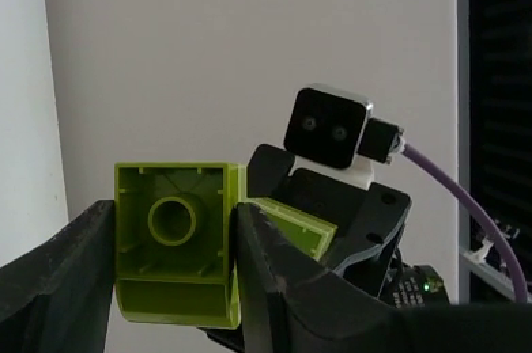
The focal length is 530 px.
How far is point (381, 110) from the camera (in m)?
0.728
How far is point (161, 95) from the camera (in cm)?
72.2
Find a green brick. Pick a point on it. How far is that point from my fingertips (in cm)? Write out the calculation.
Where the fingertips would meet: pixel (183, 210), depth ≈ 14.9 cm
Green brick: pixel (176, 266), depth ≈ 14.9 cm
Ahead = object depth - fingertip depth = 14.9 - 14.9 = 0.0 cm
Right of the fingertips ≈ -0.2 cm
Down from the fingertips ≈ 1.6 cm
Distance = √(ahead² + right² + down²) = √(0.0² + (-0.2)² + 1.6²) = 1.6 cm
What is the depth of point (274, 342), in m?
0.079
